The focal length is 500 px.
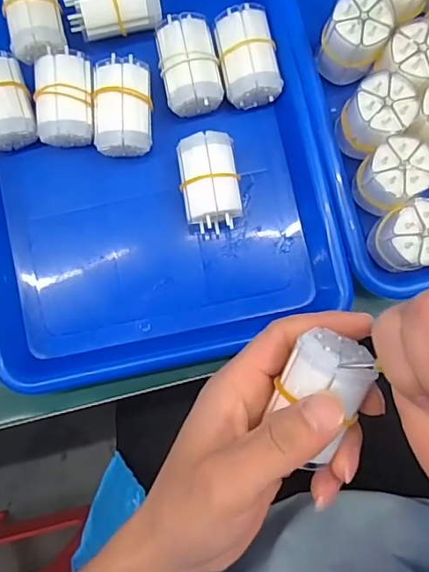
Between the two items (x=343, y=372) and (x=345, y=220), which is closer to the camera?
(x=343, y=372)

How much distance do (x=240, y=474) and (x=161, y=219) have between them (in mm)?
200

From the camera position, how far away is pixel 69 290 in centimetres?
35.8

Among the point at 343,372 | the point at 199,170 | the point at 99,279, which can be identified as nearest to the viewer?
the point at 343,372

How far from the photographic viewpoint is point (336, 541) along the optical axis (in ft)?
1.345

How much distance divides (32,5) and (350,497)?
464 millimetres

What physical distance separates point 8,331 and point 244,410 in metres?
0.190

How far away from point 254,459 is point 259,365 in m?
0.052

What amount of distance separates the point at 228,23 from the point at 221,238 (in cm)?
14.9

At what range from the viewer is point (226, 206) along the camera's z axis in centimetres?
32.3

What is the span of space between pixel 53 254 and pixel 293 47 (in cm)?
22.6

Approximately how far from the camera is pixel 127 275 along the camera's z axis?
357 millimetres

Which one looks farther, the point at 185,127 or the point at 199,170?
the point at 185,127

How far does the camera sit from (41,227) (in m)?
0.363

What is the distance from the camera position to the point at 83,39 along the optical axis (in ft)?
1.129

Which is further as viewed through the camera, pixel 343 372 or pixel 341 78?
pixel 341 78

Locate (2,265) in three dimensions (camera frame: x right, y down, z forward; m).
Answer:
(-0.152, -0.015, 0.350)

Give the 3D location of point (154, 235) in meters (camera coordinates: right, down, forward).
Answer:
(-0.044, -0.037, 0.358)

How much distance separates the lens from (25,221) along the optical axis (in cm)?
36.3

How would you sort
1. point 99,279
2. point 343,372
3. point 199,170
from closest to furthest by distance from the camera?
point 343,372 < point 199,170 < point 99,279

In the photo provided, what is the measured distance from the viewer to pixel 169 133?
361 mm

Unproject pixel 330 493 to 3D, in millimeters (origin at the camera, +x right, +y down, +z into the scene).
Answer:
(56, 100, 252)

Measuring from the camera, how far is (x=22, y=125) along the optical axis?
334 mm
